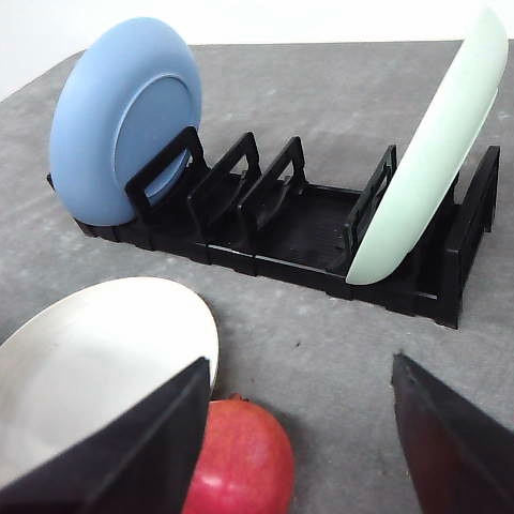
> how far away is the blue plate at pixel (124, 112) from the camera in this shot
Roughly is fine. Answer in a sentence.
Seen from the camera, the blue plate at pixel (124, 112) lies at a depth of 394mm.
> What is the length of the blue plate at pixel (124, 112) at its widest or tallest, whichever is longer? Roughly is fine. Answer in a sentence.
End to end, the blue plate at pixel (124, 112) spans about 175mm.
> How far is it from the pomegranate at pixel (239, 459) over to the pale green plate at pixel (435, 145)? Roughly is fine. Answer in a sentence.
The real-world distance between the pomegranate at pixel (239, 459) and the pale green plate at pixel (435, 145) is approximately 187mm.
